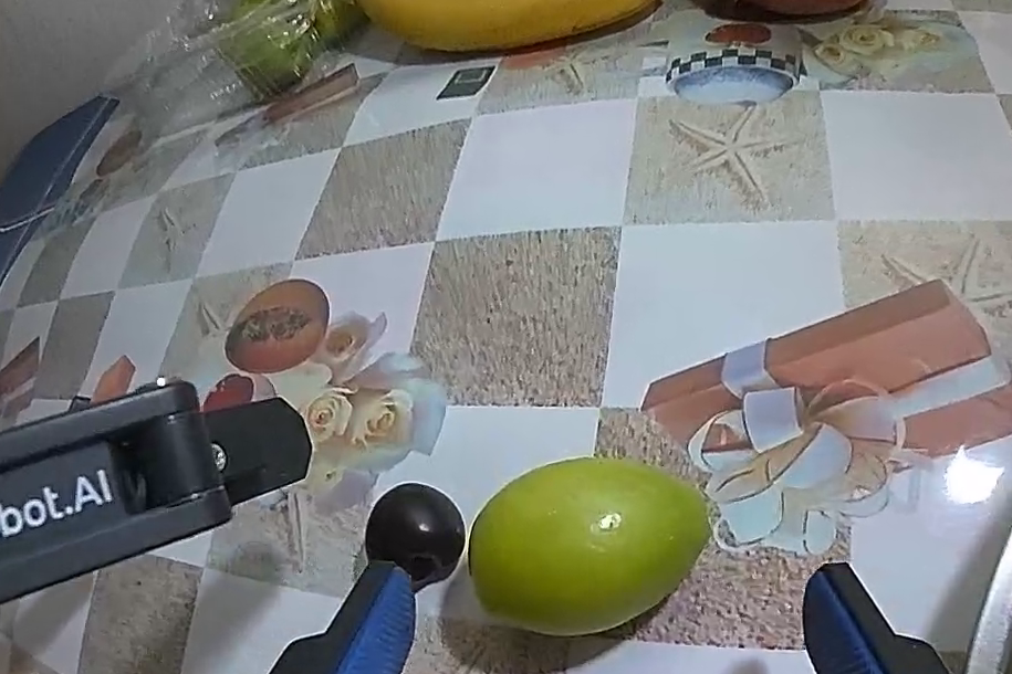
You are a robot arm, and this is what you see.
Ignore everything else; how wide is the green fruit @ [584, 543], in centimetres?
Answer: Maybe 5.1 cm.
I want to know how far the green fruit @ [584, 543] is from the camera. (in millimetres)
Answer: The depth is 136 mm.
